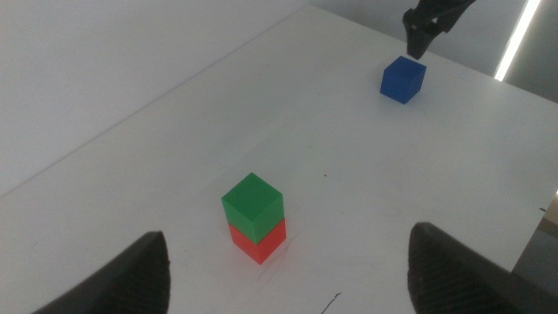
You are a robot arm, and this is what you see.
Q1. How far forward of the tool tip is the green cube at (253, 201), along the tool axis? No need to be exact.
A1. 0.30 meters.

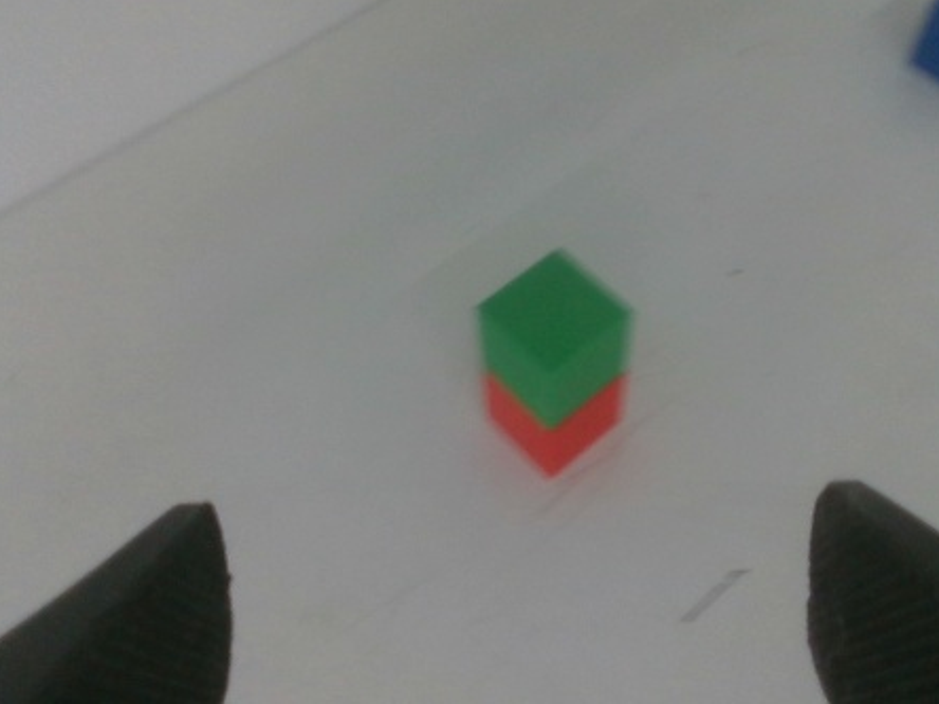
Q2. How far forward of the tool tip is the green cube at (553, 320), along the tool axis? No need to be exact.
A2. 0.29 meters.

